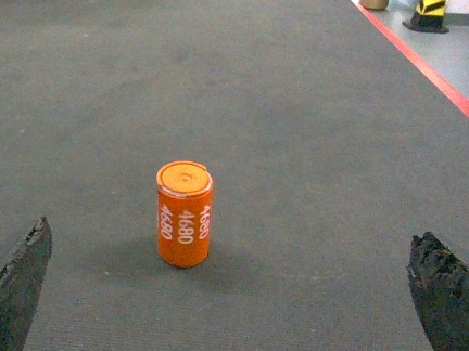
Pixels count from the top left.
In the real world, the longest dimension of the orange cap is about 4in.
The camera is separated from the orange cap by 13in.
